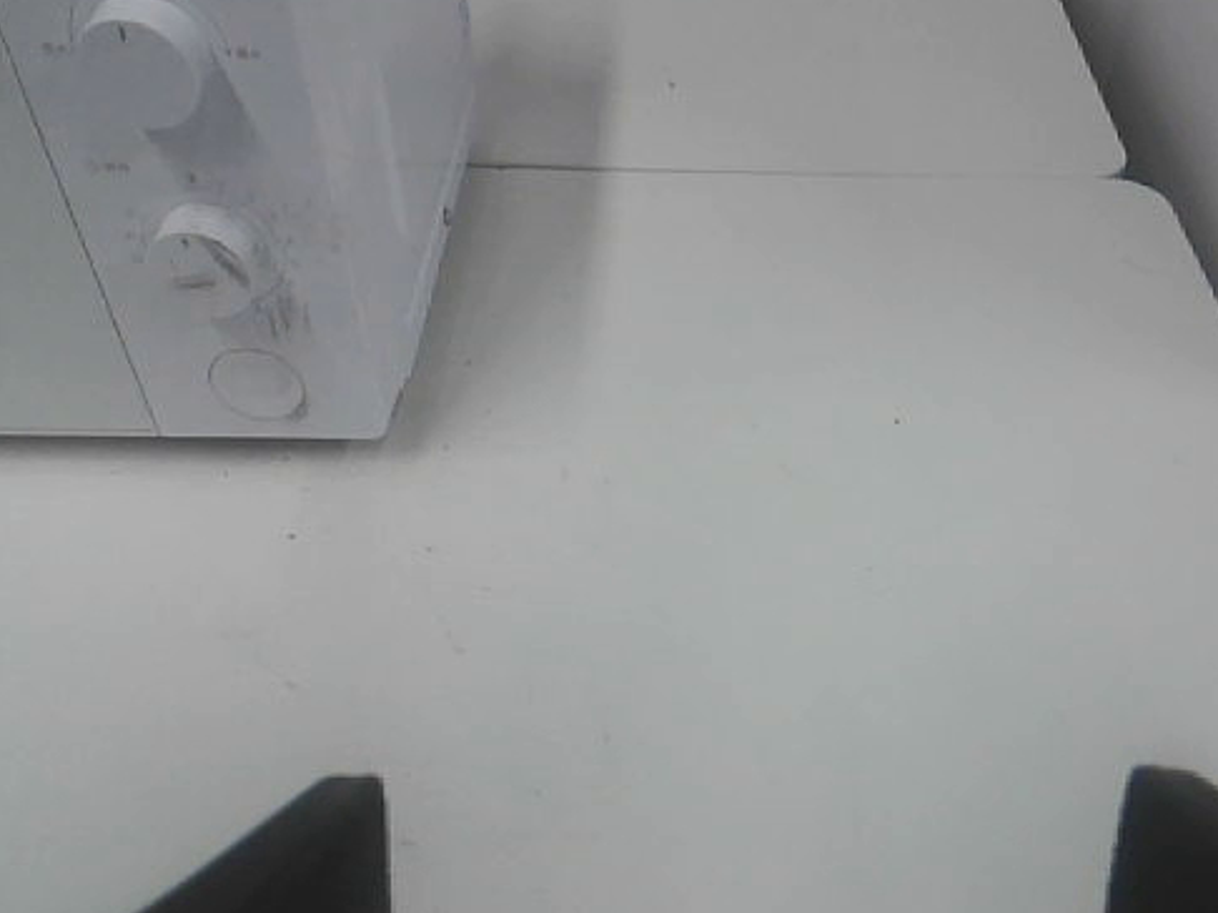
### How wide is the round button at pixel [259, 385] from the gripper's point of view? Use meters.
0.035 m

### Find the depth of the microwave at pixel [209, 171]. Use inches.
17.1 in

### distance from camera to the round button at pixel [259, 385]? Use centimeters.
50.2 cm

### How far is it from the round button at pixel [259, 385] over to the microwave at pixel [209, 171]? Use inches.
3.7 in

